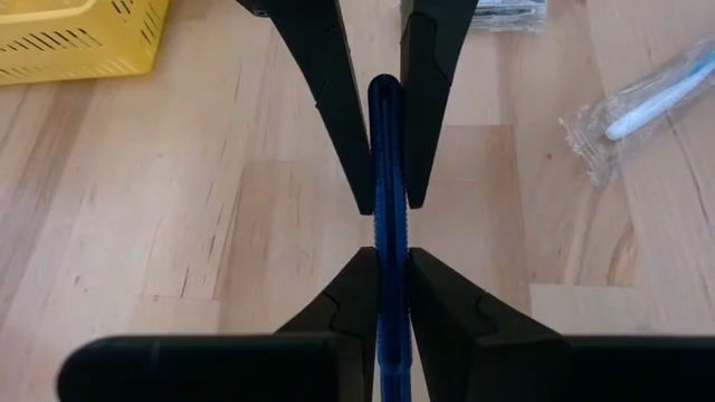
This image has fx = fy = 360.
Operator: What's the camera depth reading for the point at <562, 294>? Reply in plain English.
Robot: The picture puts the point at <562, 294> at a depth of 0.151 m.
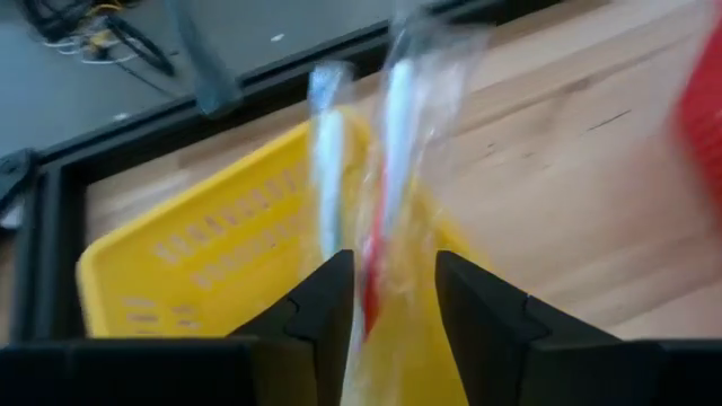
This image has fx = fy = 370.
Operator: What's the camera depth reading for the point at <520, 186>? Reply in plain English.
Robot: The picture puts the point at <520, 186> at a depth of 0.180 m.
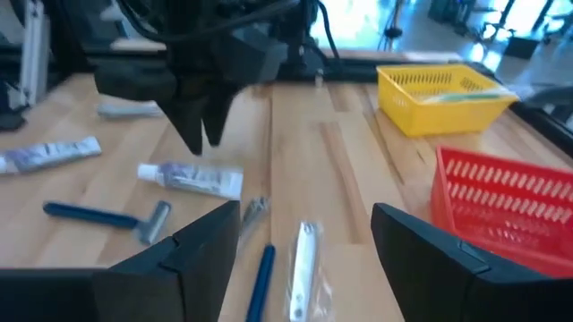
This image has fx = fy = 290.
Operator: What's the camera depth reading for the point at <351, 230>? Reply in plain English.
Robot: The picture puts the point at <351, 230> at a depth of 0.265 m.
